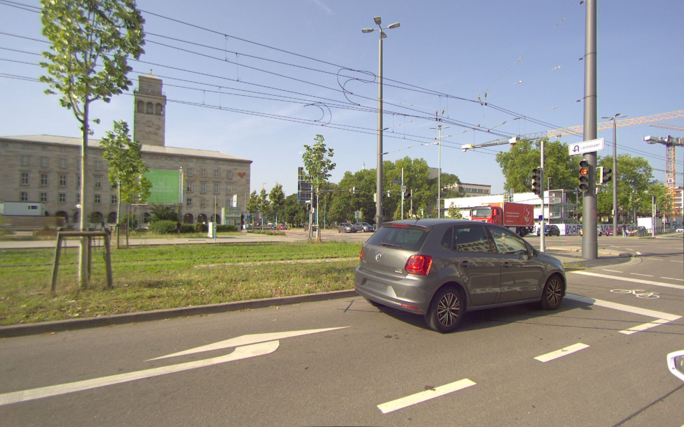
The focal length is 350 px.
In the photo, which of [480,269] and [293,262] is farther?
[293,262]

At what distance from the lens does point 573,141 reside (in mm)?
13334

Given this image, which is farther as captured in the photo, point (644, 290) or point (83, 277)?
point (644, 290)

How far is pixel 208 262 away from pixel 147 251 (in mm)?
4762

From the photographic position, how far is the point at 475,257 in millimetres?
4875

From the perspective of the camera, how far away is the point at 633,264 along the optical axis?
1116 centimetres

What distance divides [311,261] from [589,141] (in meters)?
11.0

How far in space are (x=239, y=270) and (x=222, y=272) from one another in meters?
0.39

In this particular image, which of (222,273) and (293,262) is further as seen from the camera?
(293,262)

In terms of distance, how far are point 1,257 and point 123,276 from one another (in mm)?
6486

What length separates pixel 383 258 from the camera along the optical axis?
4.84m

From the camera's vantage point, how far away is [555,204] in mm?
73253

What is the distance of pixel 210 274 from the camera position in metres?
7.28

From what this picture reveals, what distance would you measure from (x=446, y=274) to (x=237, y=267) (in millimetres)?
5637

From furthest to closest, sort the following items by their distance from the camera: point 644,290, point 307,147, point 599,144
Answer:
point 307,147
point 599,144
point 644,290

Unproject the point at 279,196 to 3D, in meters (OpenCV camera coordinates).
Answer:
(-8.05, -2.36, 43.20)

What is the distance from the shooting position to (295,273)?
288 inches

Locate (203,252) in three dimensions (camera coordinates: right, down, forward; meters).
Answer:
(-4.83, 1.20, 11.99)

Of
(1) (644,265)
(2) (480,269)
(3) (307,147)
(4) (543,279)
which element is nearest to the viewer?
(2) (480,269)

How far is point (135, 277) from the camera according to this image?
690cm

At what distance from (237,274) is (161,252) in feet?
21.6

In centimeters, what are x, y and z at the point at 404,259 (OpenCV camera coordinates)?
(77, 54, 454)

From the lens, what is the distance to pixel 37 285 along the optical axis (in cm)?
604
